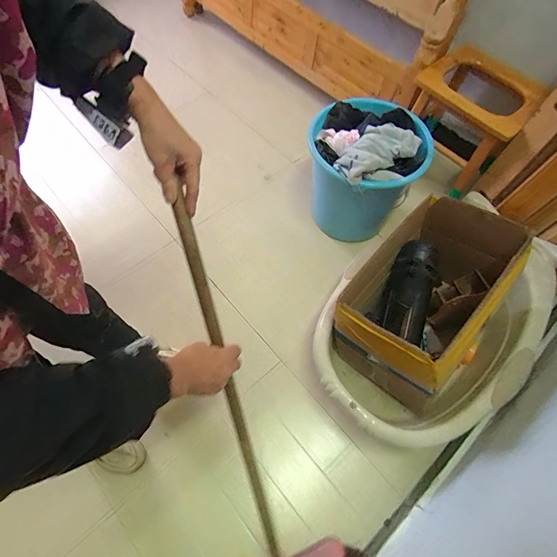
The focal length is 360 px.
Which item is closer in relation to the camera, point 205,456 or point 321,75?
point 205,456

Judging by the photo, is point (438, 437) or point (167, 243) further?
point (167, 243)

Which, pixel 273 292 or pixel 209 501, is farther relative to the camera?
pixel 273 292

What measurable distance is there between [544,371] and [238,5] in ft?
6.301

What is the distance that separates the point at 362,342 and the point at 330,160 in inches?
20.87

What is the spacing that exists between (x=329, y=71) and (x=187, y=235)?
1335mm

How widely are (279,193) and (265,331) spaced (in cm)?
58.6

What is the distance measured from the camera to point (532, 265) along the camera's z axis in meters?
1.135

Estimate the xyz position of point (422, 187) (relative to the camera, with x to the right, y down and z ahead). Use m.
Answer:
(0.564, -0.355, 1.413)

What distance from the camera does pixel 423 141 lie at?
1086 millimetres

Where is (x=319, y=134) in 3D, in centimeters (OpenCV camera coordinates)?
(13.4, -46.6, 117.0)

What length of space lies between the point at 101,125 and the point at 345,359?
0.895 m

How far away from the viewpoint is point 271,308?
122.1 cm

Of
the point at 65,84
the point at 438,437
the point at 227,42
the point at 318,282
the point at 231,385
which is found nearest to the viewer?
the point at 65,84

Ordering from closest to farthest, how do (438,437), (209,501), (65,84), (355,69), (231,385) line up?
(65,84) → (231,385) → (438,437) → (209,501) → (355,69)

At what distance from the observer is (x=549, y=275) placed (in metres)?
1.094

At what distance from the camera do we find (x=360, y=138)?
109.6 cm

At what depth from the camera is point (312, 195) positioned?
1387 mm

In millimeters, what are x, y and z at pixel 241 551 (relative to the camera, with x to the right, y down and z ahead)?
(-93, 689, 913)

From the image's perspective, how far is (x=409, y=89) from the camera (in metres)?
1.276

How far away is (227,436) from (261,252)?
2.099 ft

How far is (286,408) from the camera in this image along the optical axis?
41.62 inches

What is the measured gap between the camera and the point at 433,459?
94.5 centimetres
